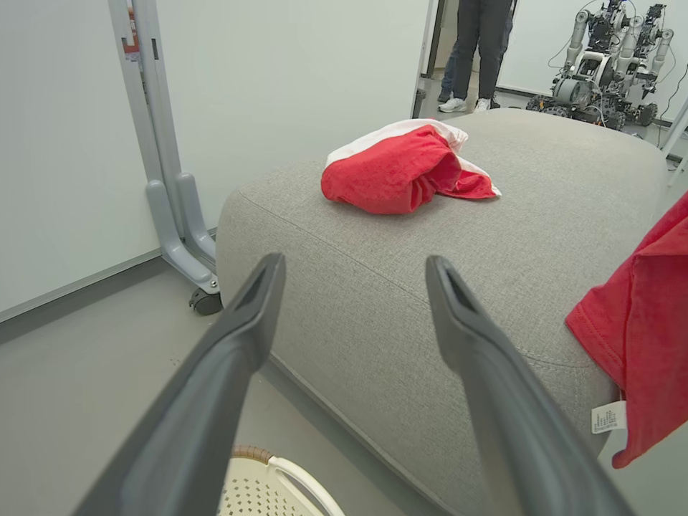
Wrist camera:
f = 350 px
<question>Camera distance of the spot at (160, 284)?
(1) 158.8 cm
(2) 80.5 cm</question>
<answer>(2) 80.5 cm</answer>
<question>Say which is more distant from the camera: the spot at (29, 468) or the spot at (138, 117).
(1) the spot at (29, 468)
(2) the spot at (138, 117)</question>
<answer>(2) the spot at (138, 117)</answer>
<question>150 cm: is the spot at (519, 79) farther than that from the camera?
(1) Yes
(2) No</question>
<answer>(1) Yes</answer>
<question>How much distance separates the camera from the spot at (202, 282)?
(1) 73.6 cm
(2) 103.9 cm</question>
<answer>(1) 73.6 cm</answer>
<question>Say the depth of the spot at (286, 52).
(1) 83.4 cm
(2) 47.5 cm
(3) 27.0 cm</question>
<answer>(1) 83.4 cm</answer>
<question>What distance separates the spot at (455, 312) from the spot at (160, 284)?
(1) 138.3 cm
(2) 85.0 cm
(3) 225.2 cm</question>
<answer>(2) 85.0 cm</answer>
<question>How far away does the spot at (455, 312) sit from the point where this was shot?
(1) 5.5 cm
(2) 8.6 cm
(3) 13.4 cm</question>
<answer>(2) 8.6 cm</answer>
